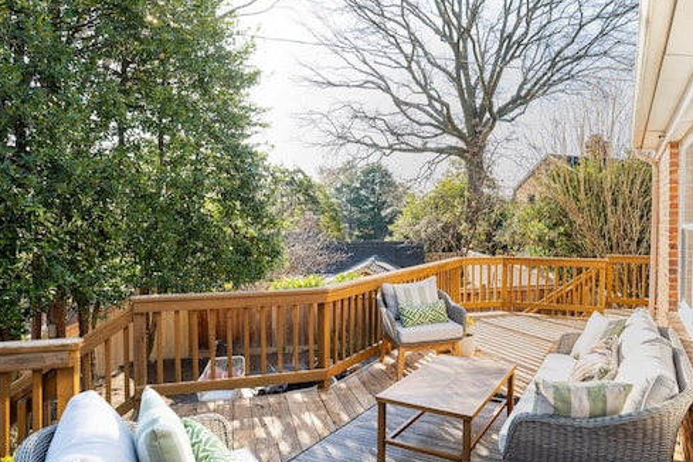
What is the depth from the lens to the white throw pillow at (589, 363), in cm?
294.8
